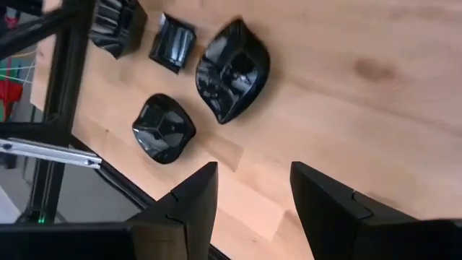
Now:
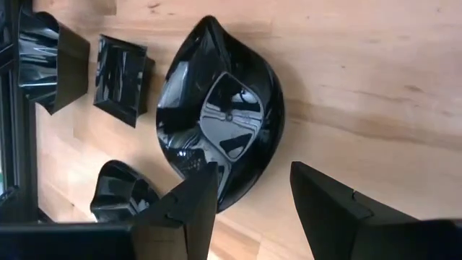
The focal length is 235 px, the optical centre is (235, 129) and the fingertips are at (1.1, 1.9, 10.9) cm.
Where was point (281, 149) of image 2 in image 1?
[263, 94]
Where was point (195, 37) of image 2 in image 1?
[228, 29]
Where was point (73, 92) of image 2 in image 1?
[132, 47]
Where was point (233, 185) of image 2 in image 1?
[234, 112]
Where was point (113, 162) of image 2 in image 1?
[159, 94]
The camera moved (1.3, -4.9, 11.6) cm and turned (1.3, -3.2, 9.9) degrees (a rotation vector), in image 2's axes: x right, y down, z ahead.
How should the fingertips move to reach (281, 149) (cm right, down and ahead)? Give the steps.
In image 1: (263, 94)
Lens distortion: small
Corrected for the turn = (263, 94) rotated by (-1.3, 3.2, -9.9) degrees = (270, 94)
Shift in y = 94 − 149 = -55 px
Pixels from centre = 94 − 129 = -35 px
Depth = (focal length × move down − pixels from centre × move ahead) / shift = (235 × (-4.9) − (-35) × 11.6) / (-55) = (-1151.5 − (-406)) / (-55) = -745.5 / (-55) = 13.6 cm
Right of the camera = (x − centre x) × depth / focal length = (281 − 235) × 13.6 / 235 = 2.7 cm
Down from the camera = (y − centre y) × depth / focal length = (149 − 129) × 13.6 / 235 = 1.2 cm
From the fingertips = (right, down, depth) − fingertips = (2.7, 1.2, 13.6) − (1.1, 1.9, 10.9) = (1.6, -0.7, 2.7) cm
Between the fingers? no
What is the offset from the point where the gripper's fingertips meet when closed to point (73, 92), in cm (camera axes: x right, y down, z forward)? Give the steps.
In image 1: (132, 47)
Lens distortion: small
Corrected for the turn = (132, 47) rotated by (-1.3, 3.2, -9.9) degrees = (136, 72)
Shift in x = 136 − 73 = 63 px
Pixels from centre = 136 − 235 = -99 px
Depth = (focal length × move right − pixels from centre × move ahead) / shift = (235 × 1.3 − (-99) × 11.6) / 63 = (305.5 − (-1148.4)) / 63 = 1453.9 / 63 = 23.1 cm
Right of the camera ≈ -16.1 cm
Down from the camera ≈ -3.8 cm
From the fingertips = (right, down, depth) − fingertips = (-16.1, -3.8, 23.1) − (1.1, 1.9, 10.9) = (-17.2, -5.7, 12.2) cm
Between the fingers? no
